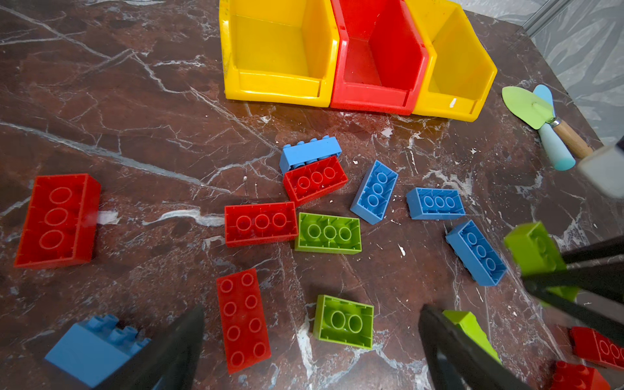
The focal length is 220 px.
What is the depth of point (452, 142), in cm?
34.8
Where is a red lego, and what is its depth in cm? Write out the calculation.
Pixel: (61, 217)
Edge pixels: (52, 267), (64, 175)
Apparent size = √((64 − 52)² + (267 − 175)²) = 93 px
True size ≈ 6.5 cm
Distance = focal length × true size ÷ apparent size = 220 × 6.5 ÷ 93 = 15.4 cm
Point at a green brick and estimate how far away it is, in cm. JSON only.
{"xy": [341, 317], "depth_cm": 19.1}
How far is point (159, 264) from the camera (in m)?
0.186
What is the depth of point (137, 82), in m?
0.242
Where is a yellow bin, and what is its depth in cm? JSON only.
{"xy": [280, 38], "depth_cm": 32.6}
